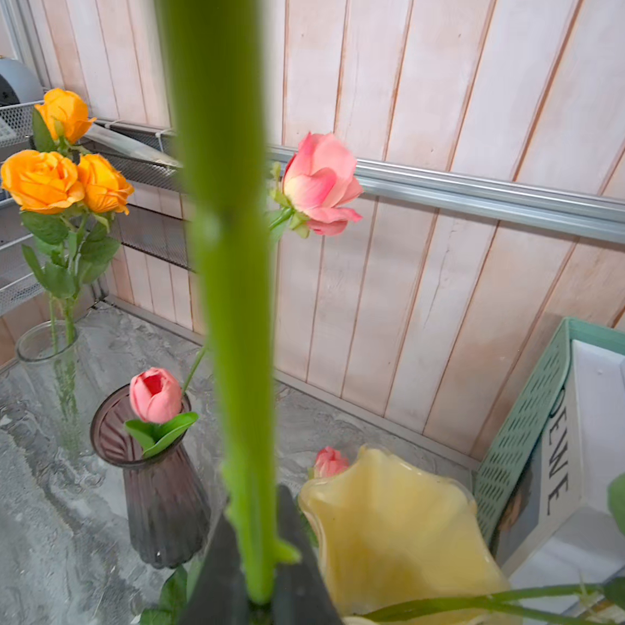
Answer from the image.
If a photographer sorted just the purple vase and the pink rose seen at (321, 185) into near and far layers, would the pink rose seen at (321, 185) go in the foreground or the background? -> the foreground
Suppose the pink rose seen at (321, 185) were placed in the purple vase's spot. Would it appear smaller in the camera image than it does now? -> yes
To crop the pink rose seen at (321, 185) out of this picture while leaving the purple vase in, which edge, left or right, should the crop come from? -> right
Reading the image from its top edge downward, does the purple vase come before the pink rose seen at (321, 185)? -> no
Which side of the purple vase is the pink rose seen at (321, 185) not on, left or right? -> left
